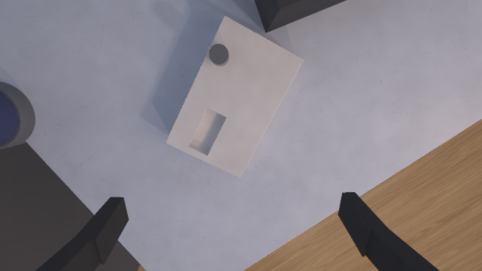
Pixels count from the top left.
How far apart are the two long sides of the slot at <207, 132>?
3 cm.
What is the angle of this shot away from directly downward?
12°.
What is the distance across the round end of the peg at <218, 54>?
2 cm.
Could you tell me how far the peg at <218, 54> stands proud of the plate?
3 cm.
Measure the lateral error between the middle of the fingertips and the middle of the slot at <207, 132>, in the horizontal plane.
4 cm.
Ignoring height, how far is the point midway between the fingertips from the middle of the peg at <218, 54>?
9 cm.
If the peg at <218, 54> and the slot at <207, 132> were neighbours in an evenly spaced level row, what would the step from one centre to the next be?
9 cm.
